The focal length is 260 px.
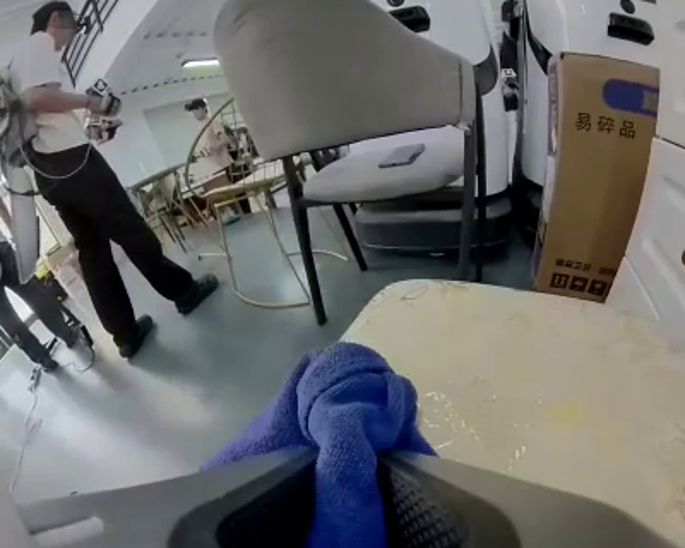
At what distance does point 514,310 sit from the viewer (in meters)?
0.150

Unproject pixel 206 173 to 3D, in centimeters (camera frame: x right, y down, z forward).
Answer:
(-157.1, -120.6, 282.5)

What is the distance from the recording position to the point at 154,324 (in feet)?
3.952

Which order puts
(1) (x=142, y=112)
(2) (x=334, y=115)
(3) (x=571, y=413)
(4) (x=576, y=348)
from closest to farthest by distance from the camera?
(3) (x=571, y=413) → (4) (x=576, y=348) → (2) (x=334, y=115) → (1) (x=142, y=112)

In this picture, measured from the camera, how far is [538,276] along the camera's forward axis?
697 mm

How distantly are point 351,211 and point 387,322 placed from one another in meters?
0.963

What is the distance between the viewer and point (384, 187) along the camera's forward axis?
20.76 inches

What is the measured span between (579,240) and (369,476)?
33.21 inches

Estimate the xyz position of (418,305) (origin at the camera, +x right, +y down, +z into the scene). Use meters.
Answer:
(0.054, 0.022, 0.178)

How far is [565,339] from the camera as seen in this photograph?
0.394ft

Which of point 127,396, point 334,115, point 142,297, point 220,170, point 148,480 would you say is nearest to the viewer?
point 334,115

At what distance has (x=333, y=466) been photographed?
73 mm

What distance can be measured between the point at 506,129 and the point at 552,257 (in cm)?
48.9

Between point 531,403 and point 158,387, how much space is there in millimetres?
1119

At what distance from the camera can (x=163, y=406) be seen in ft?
2.369

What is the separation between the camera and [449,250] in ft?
3.056

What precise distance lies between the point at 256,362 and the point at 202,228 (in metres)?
2.313

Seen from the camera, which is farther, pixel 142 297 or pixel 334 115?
pixel 142 297

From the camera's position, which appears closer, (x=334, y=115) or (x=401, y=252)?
(x=334, y=115)

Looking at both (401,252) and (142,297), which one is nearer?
(401,252)

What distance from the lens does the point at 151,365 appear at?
924 mm

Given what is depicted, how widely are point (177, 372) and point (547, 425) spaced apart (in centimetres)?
109.8

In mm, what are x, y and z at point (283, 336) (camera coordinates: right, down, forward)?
(-205, 212, 863)
